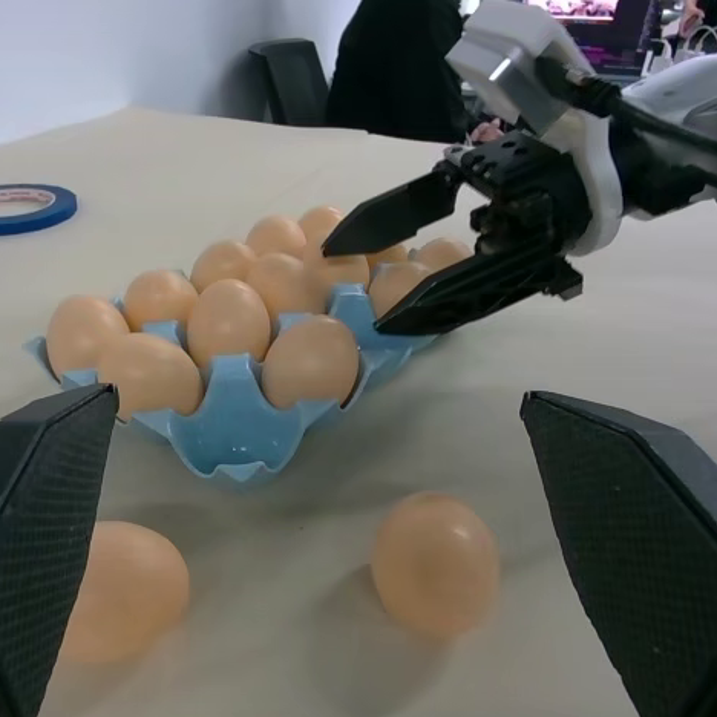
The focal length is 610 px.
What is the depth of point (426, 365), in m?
0.344
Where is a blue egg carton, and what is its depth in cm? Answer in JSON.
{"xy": [239, 440], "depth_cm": 23.9}
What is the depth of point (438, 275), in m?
0.260
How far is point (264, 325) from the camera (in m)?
0.279
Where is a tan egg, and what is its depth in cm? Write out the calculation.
Pixel: (147, 608)
Opposite edges: (114, 661), (151, 530)
Size in pixels = √((151 - 114)² + (661 - 530)²) = 136 px
Actual size ≈ 4.0 cm
Depth = focal length · actual size / size in pixels = 610 · 4.0 / 136 = 17.9 cm
